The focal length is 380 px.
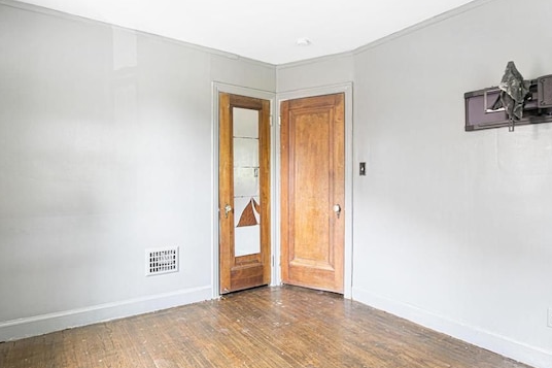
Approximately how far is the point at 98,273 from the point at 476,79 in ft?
11.4

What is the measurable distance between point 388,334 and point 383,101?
207 centimetres

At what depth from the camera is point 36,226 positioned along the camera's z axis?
307cm

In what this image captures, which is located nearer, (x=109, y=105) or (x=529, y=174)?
(x=529, y=174)

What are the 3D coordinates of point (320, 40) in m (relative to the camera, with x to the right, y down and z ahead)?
(0.44, -1.40, 3.62)

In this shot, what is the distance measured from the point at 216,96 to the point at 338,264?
2.19m

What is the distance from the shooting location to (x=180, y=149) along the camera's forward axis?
3766mm

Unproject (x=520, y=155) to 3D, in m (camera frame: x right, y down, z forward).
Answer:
(1.69, -0.20, 2.51)

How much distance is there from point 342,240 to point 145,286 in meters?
1.98

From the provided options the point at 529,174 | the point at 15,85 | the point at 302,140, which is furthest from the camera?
the point at 302,140

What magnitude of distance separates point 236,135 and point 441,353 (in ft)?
9.15

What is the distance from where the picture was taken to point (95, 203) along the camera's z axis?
130 inches

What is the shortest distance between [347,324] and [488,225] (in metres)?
1.42

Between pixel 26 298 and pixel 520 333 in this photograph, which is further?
pixel 26 298

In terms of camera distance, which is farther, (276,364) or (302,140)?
(302,140)

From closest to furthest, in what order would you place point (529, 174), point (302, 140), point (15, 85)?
1. point (529, 174)
2. point (15, 85)
3. point (302, 140)

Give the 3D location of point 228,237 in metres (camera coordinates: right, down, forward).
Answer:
(-0.51, 0.57, 4.08)

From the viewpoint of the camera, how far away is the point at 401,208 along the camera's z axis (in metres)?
3.39

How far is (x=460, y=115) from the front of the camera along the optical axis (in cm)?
289

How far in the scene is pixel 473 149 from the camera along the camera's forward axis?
281cm

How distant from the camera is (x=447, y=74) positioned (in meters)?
2.98

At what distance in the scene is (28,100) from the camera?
3.02 meters

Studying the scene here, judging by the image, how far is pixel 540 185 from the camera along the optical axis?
241cm
